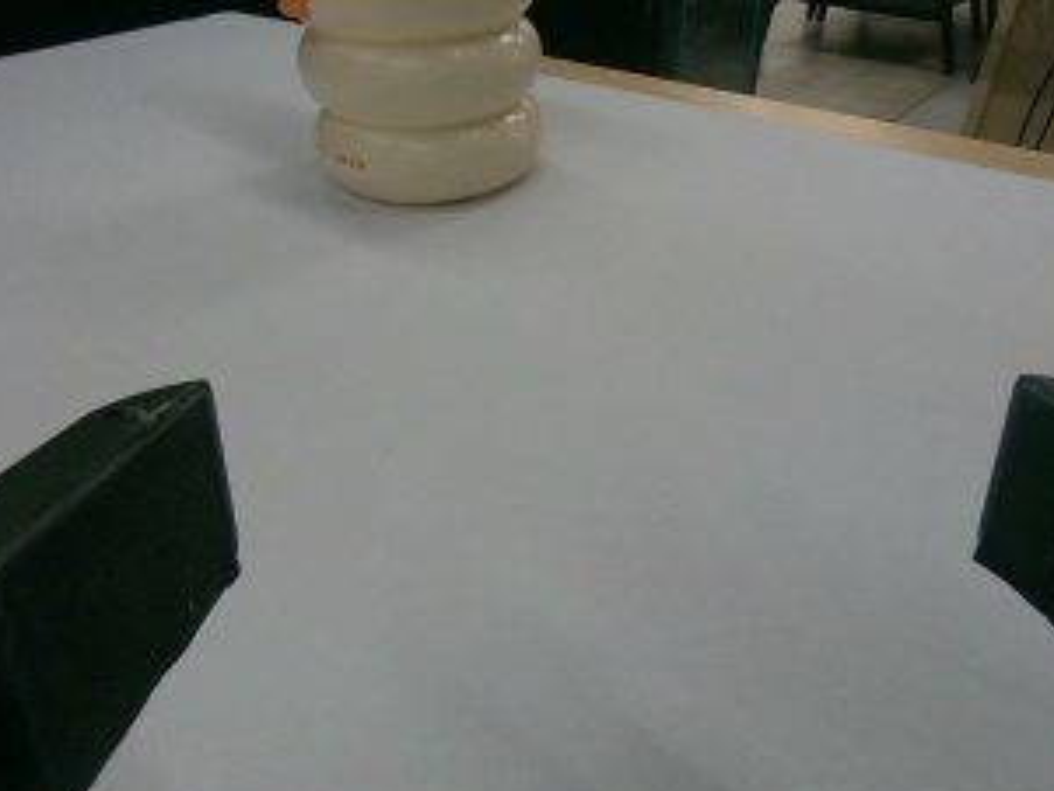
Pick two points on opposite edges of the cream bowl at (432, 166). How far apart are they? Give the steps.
Real size ≈ 9.2 cm
Edge pixels: (324, 159), (537, 147)
Size in pixels = sqrt((537 - 324)^2 + (159 - 147)^2) = 213 px
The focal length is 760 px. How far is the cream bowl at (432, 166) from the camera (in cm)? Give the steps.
Depth = focal length * real size / size in pixels = 760 * 9.2 / 213 = 32.8 cm
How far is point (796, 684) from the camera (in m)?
0.150
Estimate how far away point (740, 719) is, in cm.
14.5
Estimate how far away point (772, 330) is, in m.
0.250
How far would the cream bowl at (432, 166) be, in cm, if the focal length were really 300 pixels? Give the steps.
Depth = focal length * real size / size in pixels = 300 * 9.2 / 213 = 13.0 cm
